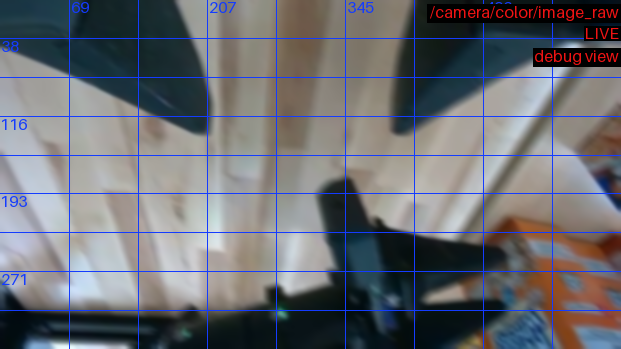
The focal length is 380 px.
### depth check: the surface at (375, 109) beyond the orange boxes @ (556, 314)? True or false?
True

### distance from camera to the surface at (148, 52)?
0.080 m

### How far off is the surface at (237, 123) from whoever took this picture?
0.383 m

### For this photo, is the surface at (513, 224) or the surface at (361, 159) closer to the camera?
The surface at (513, 224)

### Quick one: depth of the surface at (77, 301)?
0.621 m

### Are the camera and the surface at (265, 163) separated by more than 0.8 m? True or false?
False

